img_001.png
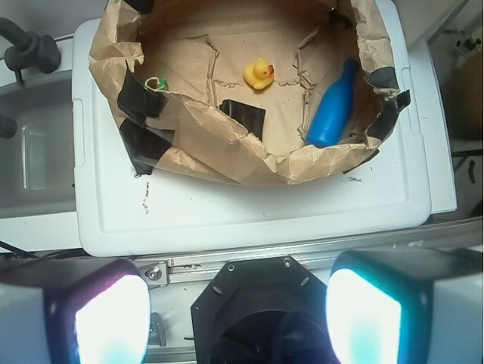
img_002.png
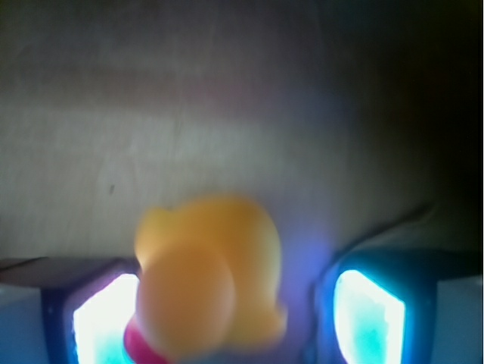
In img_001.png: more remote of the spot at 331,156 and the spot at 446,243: The spot at 446,243
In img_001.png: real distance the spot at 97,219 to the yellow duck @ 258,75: 24 cm
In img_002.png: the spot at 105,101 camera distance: 7 cm
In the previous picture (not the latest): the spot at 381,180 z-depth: 28 cm
